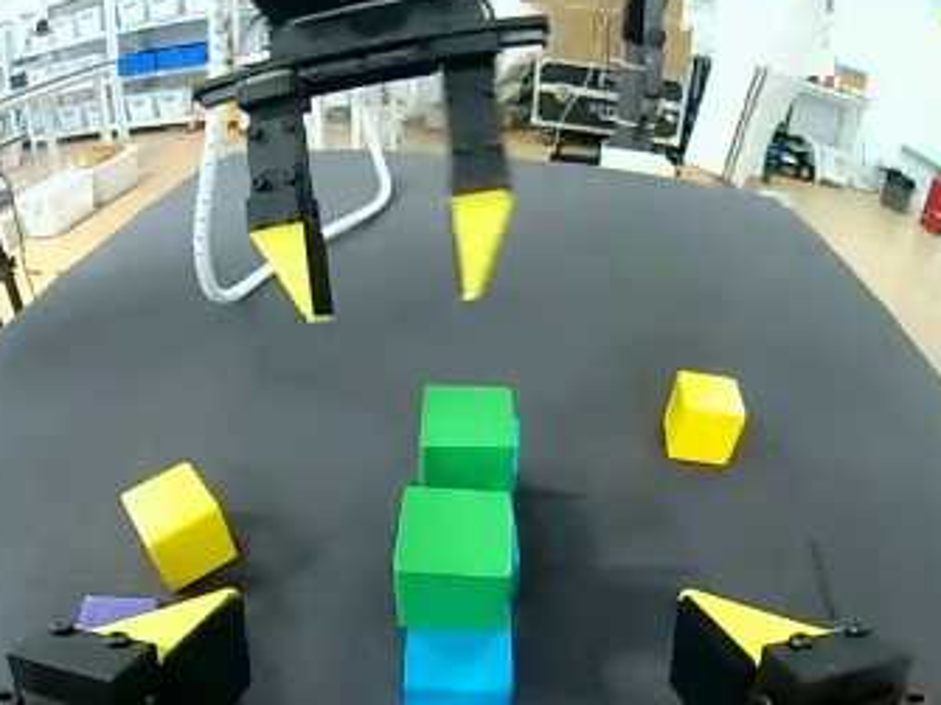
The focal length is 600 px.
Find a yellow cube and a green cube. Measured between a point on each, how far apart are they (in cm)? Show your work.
Yellow cube: at (172, 509), depth ≈ 18.5 cm
Green cube: at (453, 537), depth ≈ 15.2 cm
Offset in the image plane ≈ 10.0 cm
Depth offset = 18.5 − 15.2 = 3.3 cm
Straight-line distance = √(offset in the image plane² + depth offset²) = √(10.0² + 3.3²) = 10.5 cm
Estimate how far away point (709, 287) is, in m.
0.41
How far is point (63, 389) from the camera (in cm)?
27.7
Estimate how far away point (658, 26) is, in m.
2.02
